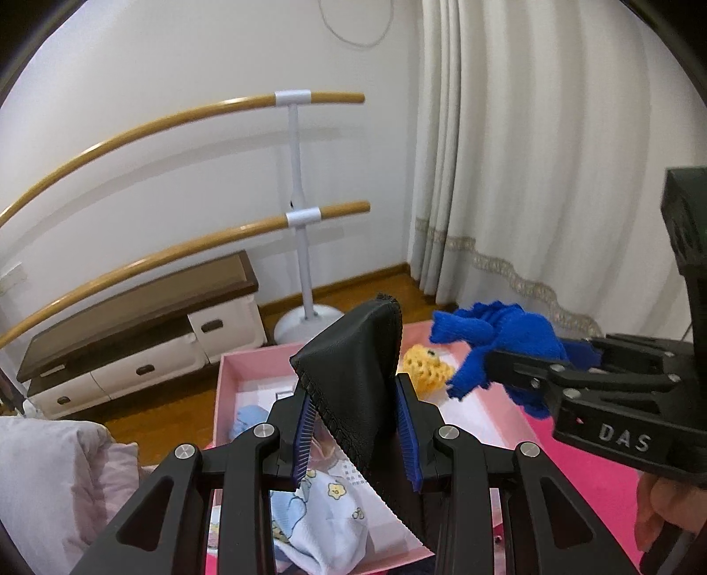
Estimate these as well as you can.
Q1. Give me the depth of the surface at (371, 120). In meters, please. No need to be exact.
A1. 1.14 metres.

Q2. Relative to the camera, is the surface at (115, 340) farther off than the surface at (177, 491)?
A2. Yes.

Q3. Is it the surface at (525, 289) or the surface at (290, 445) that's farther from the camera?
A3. The surface at (525, 289).

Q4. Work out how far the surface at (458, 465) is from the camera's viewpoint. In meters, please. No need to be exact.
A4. 0.06 metres.

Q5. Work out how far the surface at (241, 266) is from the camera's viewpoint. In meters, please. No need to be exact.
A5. 1.09 metres.

